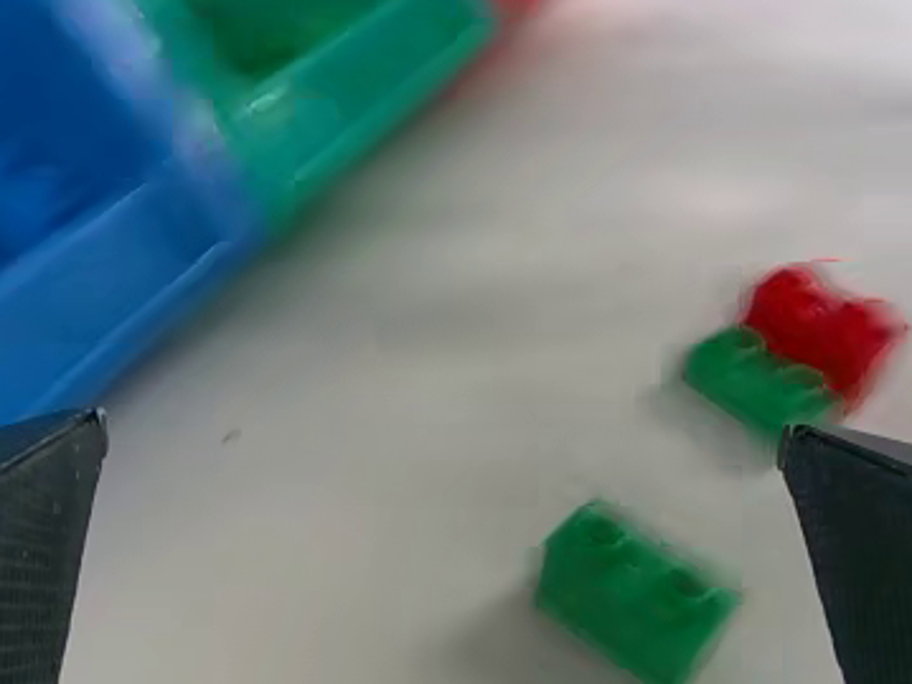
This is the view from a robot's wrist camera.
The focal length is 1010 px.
Operator: I'd like to know the width of the green block seen at 621,588.
Robot: Looks like 1.3 inches.
Operator: How much distance separates the camera from the green block seen at 621,588?
Robot: Its depth is about 6.9 inches.
